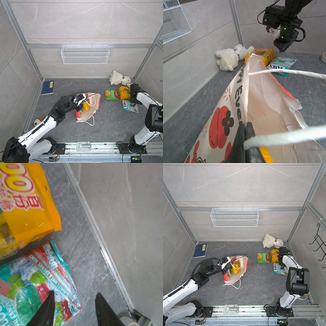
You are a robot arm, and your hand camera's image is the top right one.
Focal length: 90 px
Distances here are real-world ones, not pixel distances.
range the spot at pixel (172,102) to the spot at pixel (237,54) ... 452 millimetres
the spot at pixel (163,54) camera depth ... 418 millimetres
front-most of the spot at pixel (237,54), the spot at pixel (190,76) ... the spot at pixel (190,76)
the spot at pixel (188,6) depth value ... 456 millimetres
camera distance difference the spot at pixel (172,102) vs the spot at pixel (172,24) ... 70 millimetres
